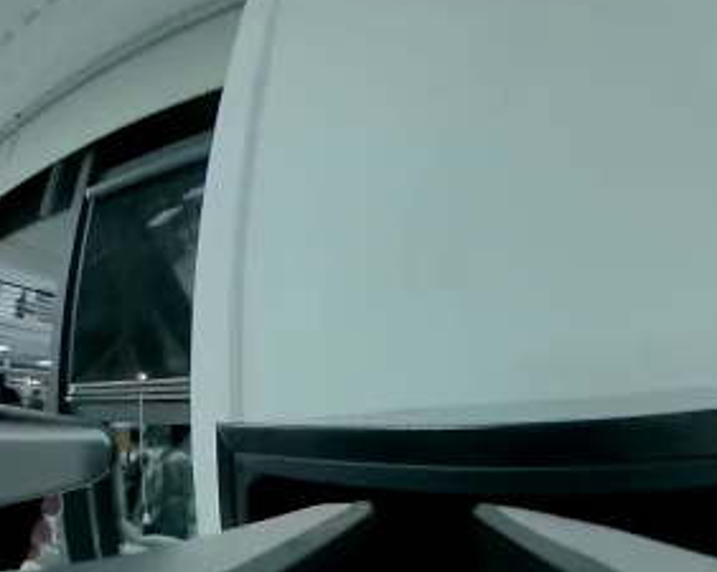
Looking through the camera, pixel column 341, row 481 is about twenty centimetres away.
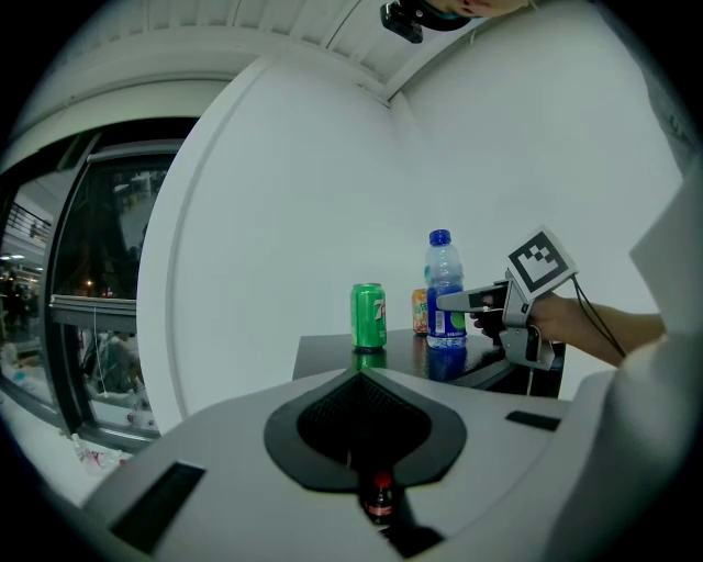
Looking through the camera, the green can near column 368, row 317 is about twenty-seven centimetres away.
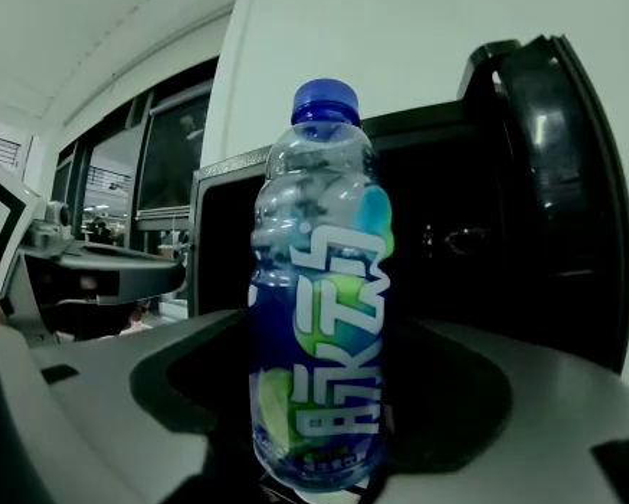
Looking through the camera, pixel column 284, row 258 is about eight centimetres away.
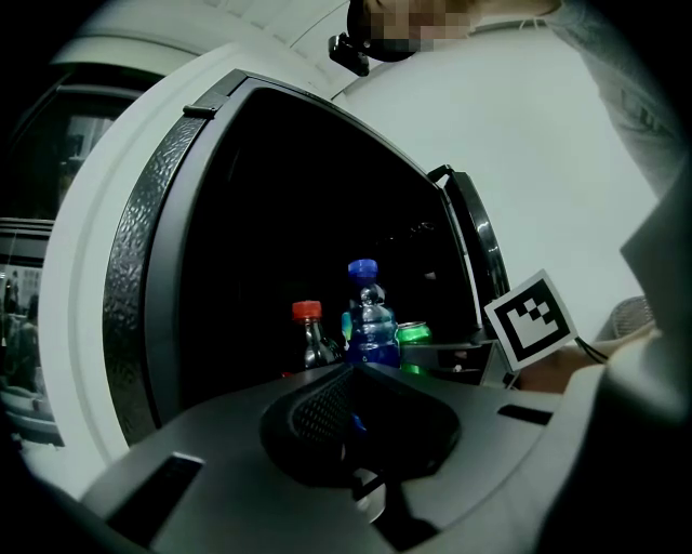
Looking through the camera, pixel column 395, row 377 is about eight centimetres away.
